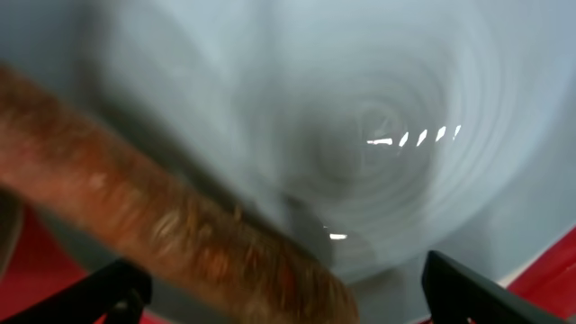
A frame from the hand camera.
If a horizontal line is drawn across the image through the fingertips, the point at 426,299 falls below it.
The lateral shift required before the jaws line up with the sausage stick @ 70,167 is 42 millimeters to the left.
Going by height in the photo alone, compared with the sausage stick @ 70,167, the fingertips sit lower.
